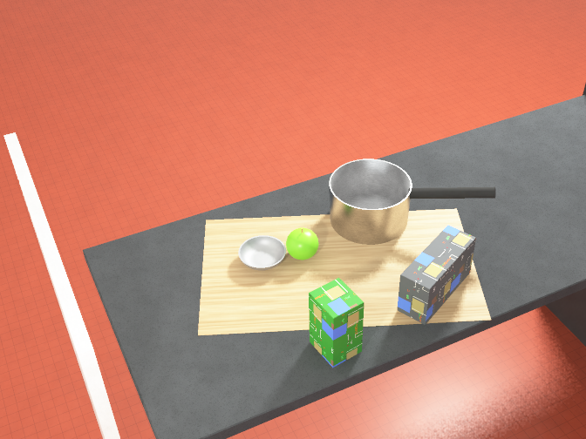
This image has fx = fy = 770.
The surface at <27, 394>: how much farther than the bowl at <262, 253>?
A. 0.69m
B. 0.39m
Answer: A
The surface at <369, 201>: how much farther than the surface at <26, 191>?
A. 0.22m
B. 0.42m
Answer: B
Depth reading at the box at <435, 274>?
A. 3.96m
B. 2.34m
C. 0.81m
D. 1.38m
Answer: D
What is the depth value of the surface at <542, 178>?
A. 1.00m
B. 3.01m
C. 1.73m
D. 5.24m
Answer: C
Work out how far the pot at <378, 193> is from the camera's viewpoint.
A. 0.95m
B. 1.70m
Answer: B
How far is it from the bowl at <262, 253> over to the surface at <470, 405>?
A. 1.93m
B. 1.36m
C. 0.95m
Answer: C
